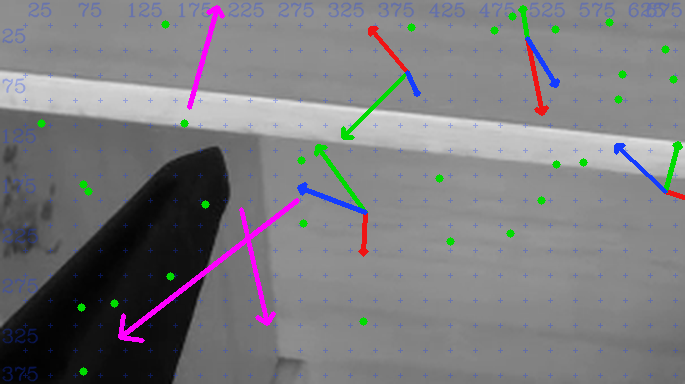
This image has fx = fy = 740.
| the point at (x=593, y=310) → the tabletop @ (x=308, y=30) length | 74.6 cm |
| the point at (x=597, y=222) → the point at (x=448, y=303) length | 24.7 cm |
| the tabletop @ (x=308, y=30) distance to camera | 37.4 cm |
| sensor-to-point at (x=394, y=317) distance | 105.7 cm |
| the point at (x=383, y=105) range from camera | 31.2 cm |
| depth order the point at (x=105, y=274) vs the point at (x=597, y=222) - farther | The point at (x=597, y=222) |
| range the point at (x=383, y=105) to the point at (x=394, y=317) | 77.8 cm |
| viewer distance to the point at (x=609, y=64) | 35.0 cm |
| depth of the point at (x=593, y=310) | 97.8 cm |
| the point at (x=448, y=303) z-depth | 102.1 cm |
